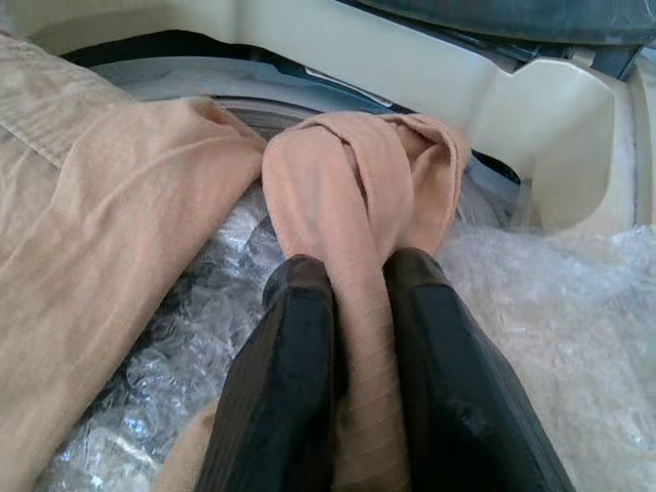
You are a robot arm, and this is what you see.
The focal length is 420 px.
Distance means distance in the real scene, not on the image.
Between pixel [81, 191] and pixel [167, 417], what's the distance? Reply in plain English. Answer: Somewhere around 63 millimeters.
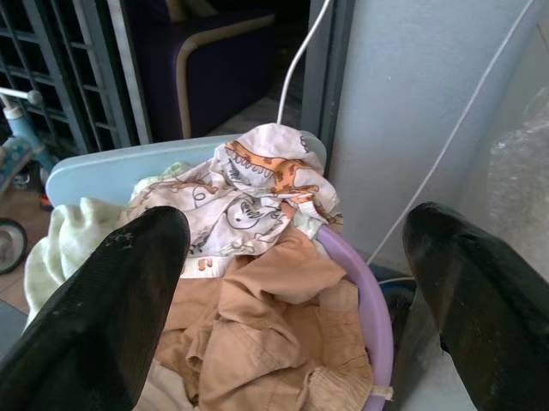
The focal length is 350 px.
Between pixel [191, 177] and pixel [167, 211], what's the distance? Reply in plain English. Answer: Somewhere around 371 millimeters.
